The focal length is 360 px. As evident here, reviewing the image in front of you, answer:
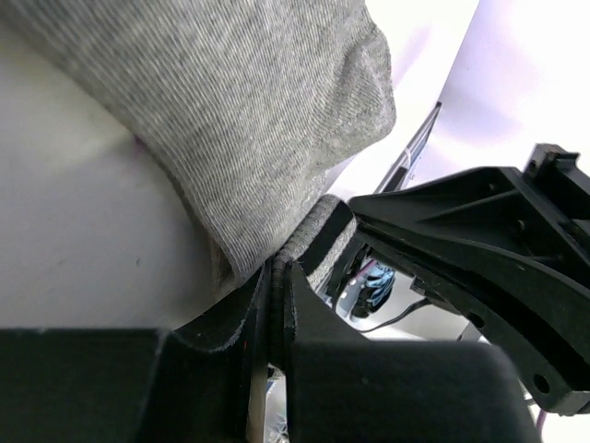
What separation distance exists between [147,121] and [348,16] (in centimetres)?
7.7

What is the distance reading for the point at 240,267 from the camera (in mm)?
113

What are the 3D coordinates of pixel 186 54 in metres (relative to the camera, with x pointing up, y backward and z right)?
(0.031, -0.066, -0.020)

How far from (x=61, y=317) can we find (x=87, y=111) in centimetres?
4.2

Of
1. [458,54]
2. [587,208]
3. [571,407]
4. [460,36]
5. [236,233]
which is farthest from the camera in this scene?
[458,54]

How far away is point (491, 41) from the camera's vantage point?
488 millimetres

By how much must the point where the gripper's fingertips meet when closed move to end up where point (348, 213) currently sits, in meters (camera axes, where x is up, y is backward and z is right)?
(0.023, -0.028, 0.033)

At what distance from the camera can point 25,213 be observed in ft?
0.183

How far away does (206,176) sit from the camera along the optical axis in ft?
0.281

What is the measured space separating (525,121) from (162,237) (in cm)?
59.6

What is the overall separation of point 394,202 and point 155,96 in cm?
14.5

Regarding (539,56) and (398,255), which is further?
(539,56)

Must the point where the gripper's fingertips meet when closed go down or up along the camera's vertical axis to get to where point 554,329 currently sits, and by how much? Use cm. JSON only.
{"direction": "down", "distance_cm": 2.4}

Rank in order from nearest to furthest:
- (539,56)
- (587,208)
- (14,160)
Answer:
(14,160)
(587,208)
(539,56)

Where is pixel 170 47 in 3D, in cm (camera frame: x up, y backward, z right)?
(3.1, -6.2, -2.1)

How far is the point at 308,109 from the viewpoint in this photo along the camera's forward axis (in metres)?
0.111

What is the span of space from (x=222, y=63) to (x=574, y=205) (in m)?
0.168

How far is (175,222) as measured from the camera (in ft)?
0.304

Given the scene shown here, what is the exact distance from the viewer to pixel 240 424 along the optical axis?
66mm

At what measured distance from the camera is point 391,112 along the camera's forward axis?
14.3 centimetres

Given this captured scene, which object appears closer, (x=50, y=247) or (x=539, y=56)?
(x=50, y=247)

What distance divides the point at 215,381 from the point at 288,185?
0.078 meters

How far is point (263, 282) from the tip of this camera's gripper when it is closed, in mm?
36

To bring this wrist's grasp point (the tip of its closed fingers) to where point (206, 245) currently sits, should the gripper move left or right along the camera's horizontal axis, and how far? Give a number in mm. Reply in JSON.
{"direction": "left", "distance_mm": 21}

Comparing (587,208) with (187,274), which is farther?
(587,208)

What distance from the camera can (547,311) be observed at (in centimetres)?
13.3

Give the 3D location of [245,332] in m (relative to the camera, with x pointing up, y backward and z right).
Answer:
(-0.023, -0.076, -0.010)
